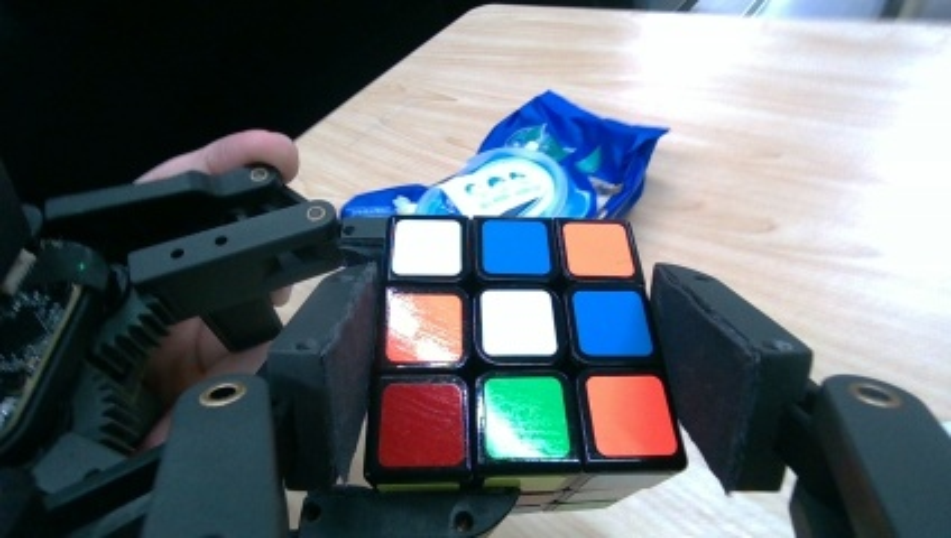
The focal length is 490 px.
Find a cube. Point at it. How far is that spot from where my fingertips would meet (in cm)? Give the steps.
Where the fingertips would meet: pixel (512, 297), depth ≈ 11.2 cm
Cube: pixel (516, 326), depth ≈ 9.2 cm
Ahead = object depth − fingertip depth = 9.2 − 11.2 = -2.0 cm
Right of the fingertips ≈ -0.1 cm
Down from the fingertips ≈ 0.4 cm
Distance = √(ahead² + right² + down²) = √((-2.0)² + (-0.1)² + 0.4²) = 2.0 cm
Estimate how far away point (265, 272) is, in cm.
12.5
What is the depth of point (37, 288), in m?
0.10
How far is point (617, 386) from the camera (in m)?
0.09
